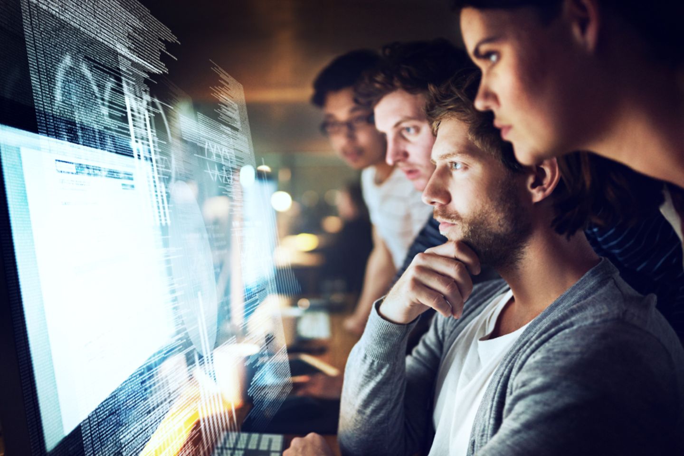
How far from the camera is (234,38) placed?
1.01 metres

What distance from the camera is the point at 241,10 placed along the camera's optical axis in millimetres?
1007

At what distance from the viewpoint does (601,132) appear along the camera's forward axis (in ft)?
2.38

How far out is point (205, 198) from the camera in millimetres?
919

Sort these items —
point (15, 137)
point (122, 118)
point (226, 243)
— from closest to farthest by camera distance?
point (15, 137) → point (122, 118) → point (226, 243)

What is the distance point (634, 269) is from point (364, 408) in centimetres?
63

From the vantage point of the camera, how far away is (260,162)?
3.47 feet

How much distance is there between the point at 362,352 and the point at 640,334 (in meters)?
0.51

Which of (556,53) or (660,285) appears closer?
(556,53)

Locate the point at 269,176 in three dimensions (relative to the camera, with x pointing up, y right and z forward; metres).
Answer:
(0.13, -0.18, 1.07)

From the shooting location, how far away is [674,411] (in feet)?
2.28

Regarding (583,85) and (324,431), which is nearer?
(583,85)

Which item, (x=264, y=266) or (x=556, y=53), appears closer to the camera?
(x=556, y=53)

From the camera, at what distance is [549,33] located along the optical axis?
0.71 meters

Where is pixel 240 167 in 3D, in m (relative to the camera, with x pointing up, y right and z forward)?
(0.14, -0.24, 1.01)

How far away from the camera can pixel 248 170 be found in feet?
3.39

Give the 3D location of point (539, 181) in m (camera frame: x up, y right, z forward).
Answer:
(0.09, 0.36, 0.78)

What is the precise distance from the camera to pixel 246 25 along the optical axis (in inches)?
40.0

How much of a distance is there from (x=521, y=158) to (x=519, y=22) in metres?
0.23

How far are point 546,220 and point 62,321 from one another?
2.76ft

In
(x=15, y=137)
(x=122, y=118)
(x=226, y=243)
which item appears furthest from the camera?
(x=226, y=243)

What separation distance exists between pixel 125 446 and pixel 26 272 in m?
0.36

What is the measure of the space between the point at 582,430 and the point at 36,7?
3.48 ft
